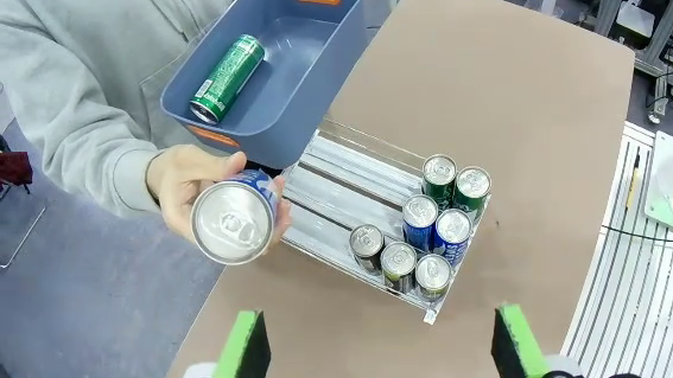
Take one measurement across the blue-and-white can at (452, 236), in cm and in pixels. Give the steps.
True size: about 4.9 cm
Edge pixels: (434, 233), (468, 240)
Size in pixels = sqrt((468 - 434)^2 + (240 - 233)^2) = 35 px
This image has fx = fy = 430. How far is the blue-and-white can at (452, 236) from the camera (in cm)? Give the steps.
Depth = focal length * true size / size in pixels = 430 * 4.9 / 35 = 60.2 cm
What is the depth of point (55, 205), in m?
1.880
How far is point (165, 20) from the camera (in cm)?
56.3
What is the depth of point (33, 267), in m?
1.722
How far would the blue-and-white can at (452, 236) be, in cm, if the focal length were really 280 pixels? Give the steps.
Depth = focal length * true size / size in pixels = 280 * 4.9 / 35 = 39.2 cm
